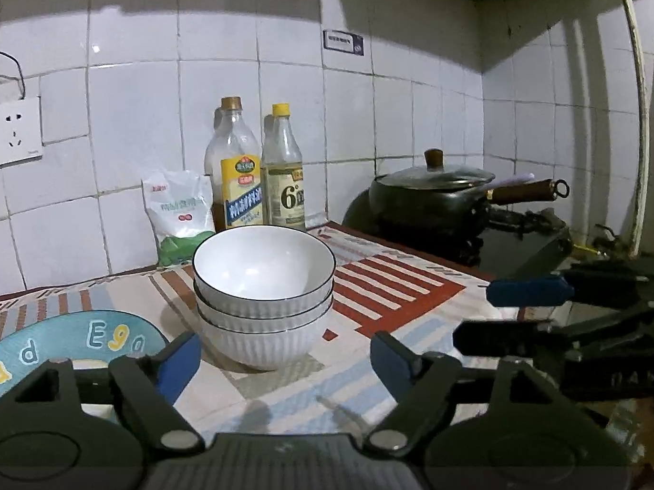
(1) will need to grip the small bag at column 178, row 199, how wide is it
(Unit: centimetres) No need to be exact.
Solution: 10 centimetres
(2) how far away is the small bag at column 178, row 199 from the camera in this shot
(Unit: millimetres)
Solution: 552 millimetres
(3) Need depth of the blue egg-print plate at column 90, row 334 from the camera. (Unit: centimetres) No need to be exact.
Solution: 29 centimetres
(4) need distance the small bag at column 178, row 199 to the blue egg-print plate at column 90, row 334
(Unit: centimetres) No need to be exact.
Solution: 31 centimetres
